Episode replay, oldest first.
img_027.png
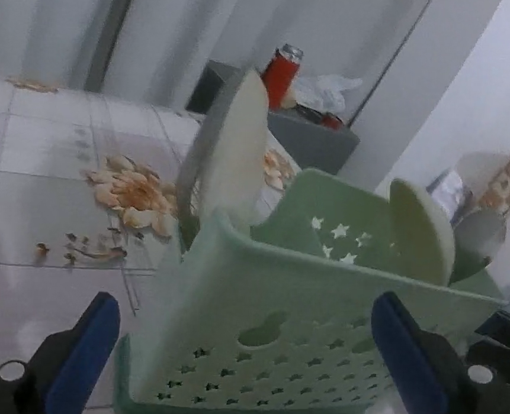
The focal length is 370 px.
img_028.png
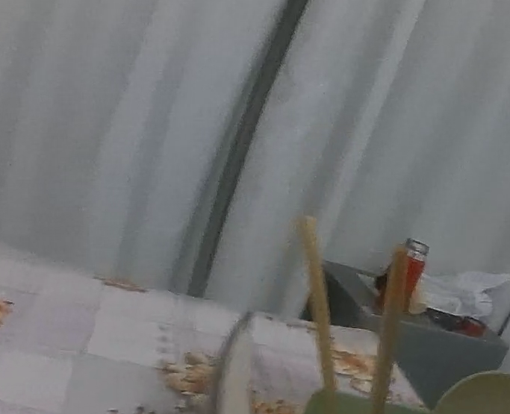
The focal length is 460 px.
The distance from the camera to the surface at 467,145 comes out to 1265 millimetres.
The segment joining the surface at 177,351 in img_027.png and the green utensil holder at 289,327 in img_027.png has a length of 44 millimetres.
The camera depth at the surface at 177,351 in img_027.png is 130 millimetres.
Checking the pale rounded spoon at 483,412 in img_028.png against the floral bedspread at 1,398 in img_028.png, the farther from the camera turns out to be the floral bedspread.
